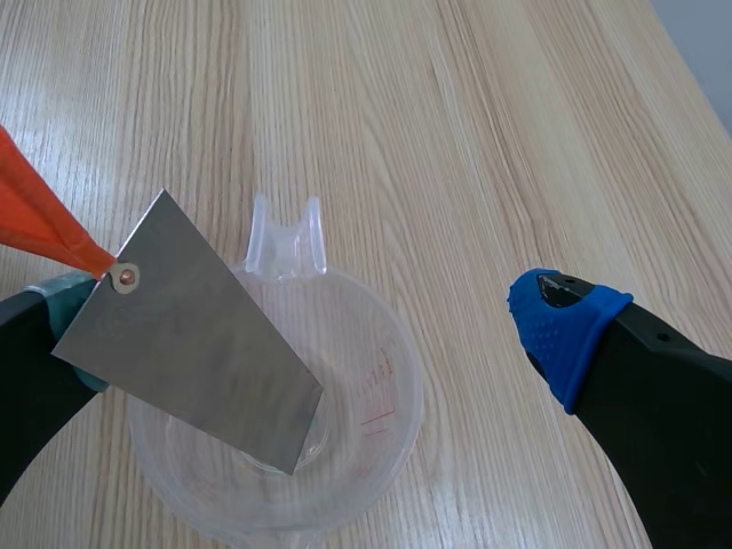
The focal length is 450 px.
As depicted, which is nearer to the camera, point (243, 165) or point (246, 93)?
point (243, 165)

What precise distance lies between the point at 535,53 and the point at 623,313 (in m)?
0.36

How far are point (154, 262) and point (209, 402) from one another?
0.151ft

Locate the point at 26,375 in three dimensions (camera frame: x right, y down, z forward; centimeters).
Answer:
(-6.1, 1.8, 7.7)

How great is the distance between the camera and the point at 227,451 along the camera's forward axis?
8.36 inches

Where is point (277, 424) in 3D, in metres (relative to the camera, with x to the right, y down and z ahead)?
(-0.035, 0.056, 0.165)

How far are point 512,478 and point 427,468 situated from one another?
0.149ft

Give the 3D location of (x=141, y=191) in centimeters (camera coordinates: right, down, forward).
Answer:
(-13.7, -4.8, 26.2)

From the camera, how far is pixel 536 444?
23.8 cm

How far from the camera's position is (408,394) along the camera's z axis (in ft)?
0.51

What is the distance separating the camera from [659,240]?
312 mm

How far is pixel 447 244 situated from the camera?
0.925 ft

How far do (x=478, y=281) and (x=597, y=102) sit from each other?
0.688ft

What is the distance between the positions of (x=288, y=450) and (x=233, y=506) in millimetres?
46

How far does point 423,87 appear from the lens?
33.8 cm

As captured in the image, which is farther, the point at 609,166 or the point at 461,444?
the point at 609,166

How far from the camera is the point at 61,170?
25.9 centimetres

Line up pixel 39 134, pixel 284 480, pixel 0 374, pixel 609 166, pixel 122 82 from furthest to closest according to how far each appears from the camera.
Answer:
1. pixel 609 166
2. pixel 122 82
3. pixel 39 134
4. pixel 284 480
5. pixel 0 374

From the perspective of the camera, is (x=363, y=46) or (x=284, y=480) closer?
(x=284, y=480)

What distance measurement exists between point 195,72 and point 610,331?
31.6 centimetres

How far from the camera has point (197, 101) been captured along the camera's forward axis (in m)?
0.30

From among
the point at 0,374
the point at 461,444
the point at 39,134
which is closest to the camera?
the point at 0,374

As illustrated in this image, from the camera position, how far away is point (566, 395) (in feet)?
0.32
